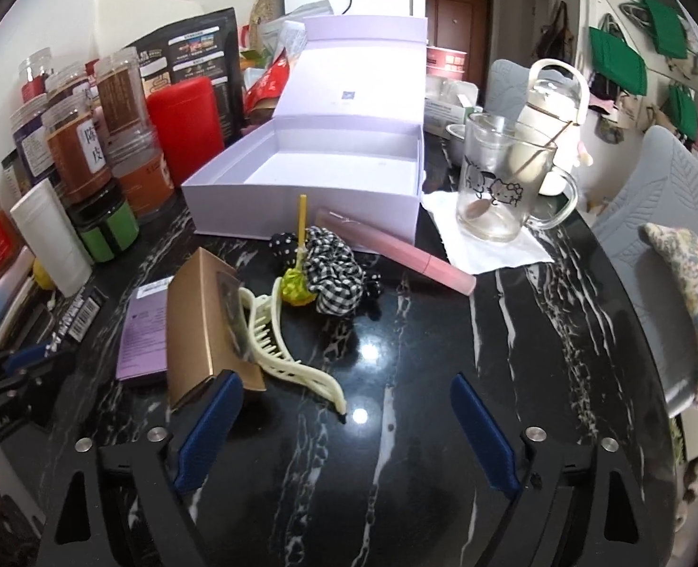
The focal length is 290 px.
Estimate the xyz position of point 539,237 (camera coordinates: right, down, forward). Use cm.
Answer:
(20.6, -5.1, 26.4)

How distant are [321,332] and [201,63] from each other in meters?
0.460

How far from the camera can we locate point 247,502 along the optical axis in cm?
11.4

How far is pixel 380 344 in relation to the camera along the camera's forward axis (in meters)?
0.184

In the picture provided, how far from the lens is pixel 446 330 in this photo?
189 mm

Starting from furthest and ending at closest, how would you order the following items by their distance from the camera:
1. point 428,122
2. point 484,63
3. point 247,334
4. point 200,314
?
point 484,63 > point 428,122 > point 247,334 > point 200,314

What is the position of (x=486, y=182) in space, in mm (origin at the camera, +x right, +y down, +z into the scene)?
(113, -84, 212)

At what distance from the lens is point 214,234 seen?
0.878 ft

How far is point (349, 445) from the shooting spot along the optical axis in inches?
5.48

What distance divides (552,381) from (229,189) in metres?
0.292

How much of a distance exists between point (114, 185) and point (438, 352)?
1.140 ft

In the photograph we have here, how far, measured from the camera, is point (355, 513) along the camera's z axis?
0.368 ft

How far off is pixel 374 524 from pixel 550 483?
101 mm

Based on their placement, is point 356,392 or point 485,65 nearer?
point 356,392

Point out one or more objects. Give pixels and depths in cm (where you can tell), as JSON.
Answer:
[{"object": "checked scrunchie", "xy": [334, 276], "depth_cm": 16.3}, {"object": "open lilac gift box", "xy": [315, 176], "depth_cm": 33.8}, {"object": "pink tube", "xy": [401, 252], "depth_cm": 20.9}, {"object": "gold box", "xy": [202, 323], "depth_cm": 13.2}, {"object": "glass mug", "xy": [505, 181]}]

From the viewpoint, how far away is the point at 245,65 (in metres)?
0.504

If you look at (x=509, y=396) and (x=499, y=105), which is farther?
(x=499, y=105)

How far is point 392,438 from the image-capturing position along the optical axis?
0.141 metres
